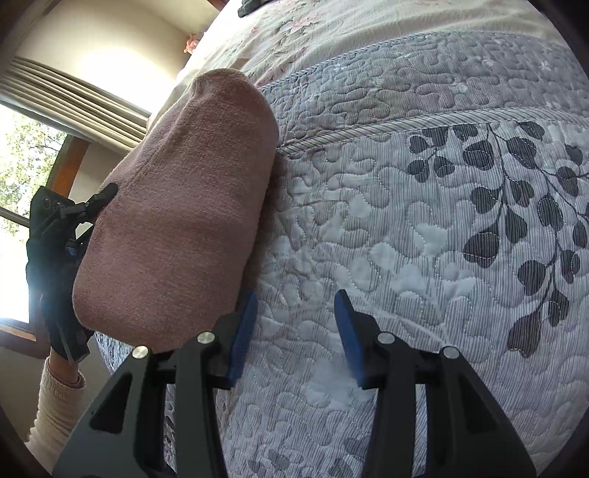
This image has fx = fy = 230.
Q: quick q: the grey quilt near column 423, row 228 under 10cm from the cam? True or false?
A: false
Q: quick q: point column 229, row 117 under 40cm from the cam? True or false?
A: true
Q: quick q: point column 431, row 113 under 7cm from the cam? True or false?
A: false
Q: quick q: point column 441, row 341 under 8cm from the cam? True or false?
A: false
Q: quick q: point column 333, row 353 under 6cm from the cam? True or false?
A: false
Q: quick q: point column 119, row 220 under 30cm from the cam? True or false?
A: true
